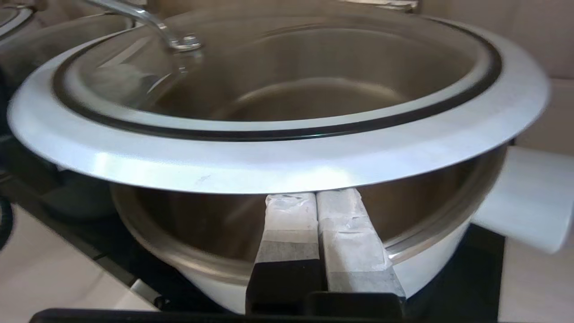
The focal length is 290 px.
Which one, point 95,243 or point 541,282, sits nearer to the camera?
point 541,282

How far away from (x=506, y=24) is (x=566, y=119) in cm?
12.7

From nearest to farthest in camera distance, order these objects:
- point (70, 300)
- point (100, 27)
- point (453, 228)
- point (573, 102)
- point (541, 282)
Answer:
1. point (453, 228)
2. point (541, 282)
3. point (70, 300)
4. point (573, 102)
5. point (100, 27)

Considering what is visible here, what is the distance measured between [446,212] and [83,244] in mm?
370

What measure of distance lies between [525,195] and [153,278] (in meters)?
0.315

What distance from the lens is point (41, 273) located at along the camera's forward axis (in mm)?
307

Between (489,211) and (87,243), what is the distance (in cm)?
39.2

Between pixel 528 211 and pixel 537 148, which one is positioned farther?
pixel 537 148

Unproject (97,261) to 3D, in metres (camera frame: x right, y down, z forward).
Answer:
(-0.204, 0.107, 0.307)

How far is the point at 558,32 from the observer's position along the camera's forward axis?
0.310m

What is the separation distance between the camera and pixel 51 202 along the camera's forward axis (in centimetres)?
39.0

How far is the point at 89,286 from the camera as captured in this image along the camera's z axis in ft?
0.937

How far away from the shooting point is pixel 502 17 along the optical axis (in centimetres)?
32.6

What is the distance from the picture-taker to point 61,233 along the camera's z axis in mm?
344

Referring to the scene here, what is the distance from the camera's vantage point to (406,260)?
136 mm

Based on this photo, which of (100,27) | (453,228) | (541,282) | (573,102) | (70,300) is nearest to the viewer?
(453,228)

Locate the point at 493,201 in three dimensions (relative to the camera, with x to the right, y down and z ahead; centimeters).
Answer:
(12.9, 2.4, 17.8)

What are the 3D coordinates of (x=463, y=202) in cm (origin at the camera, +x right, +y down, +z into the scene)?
(9.6, 2.2, 15.6)

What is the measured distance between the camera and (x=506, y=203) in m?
0.174

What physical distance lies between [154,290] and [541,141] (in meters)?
0.431

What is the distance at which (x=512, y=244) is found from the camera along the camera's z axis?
0.240 meters

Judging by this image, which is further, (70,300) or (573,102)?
(573,102)
